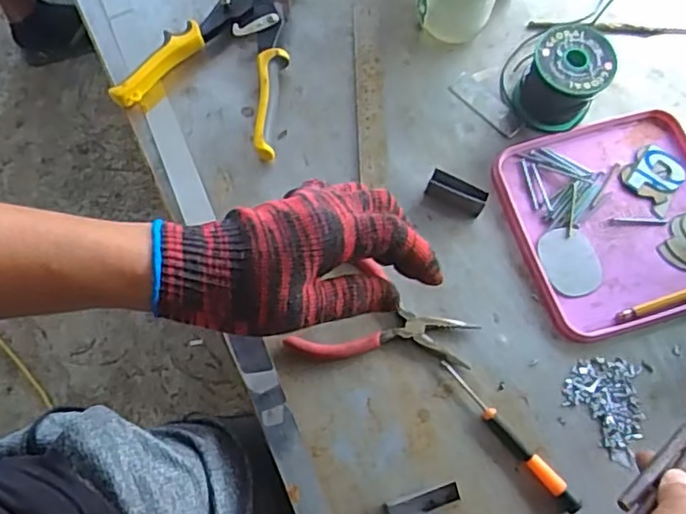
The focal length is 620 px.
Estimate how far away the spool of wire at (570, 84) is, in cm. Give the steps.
Edges: (597, 30), (527, 124)
Actual size ~ 10.7 cm
Apparent size = sqrt((597 - 527)**2 + (124 - 30)**2) = 117 px
Depth = focal length * actual size / apparent size = 620 * 10.7 / 117 = 56.7 cm
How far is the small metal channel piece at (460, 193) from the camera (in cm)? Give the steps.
Edges: (429, 179), (484, 207)
Actual size ~ 5.4 cm
Apparent size = sqrt((484 - 429)**2 + (207 - 179)**2) = 62 px
Depth = focal length * actual size / apparent size = 620 * 5.4 / 62 = 54.0 cm
